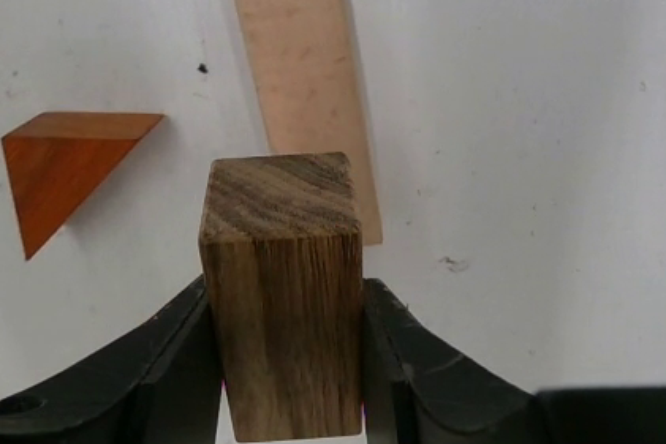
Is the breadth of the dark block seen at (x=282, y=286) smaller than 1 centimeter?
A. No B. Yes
A. No
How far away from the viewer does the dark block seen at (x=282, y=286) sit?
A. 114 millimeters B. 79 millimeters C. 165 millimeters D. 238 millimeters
A. 114 millimeters
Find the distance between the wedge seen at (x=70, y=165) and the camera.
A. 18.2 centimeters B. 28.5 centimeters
A. 18.2 centimeters
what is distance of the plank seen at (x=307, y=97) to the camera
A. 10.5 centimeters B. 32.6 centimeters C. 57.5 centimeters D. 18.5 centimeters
D. 18.5 centimeters
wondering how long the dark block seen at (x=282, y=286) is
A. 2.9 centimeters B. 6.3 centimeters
B. 6.3 centimeters
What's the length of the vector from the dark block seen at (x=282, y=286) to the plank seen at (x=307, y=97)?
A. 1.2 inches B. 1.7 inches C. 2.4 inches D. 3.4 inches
D. 3.4 inches
